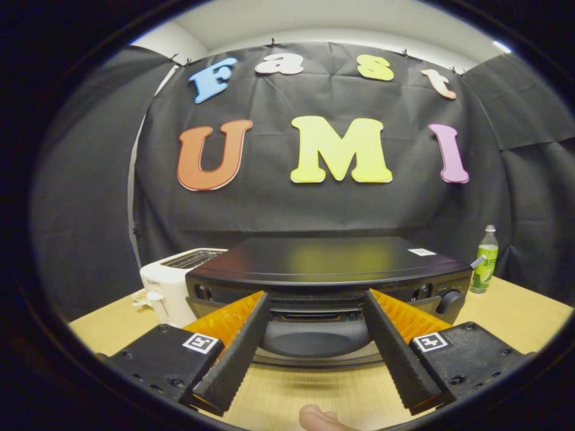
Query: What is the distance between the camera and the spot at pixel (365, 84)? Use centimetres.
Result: 66.8 cm
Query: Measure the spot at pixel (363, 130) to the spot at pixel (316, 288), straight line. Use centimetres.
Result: 69.9 cm
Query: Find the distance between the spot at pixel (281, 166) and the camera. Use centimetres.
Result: 64.1 cm
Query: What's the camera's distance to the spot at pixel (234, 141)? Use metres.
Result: 0.671 m
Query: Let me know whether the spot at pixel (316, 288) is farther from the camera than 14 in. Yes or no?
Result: No
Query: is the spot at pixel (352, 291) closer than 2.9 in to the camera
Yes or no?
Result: No
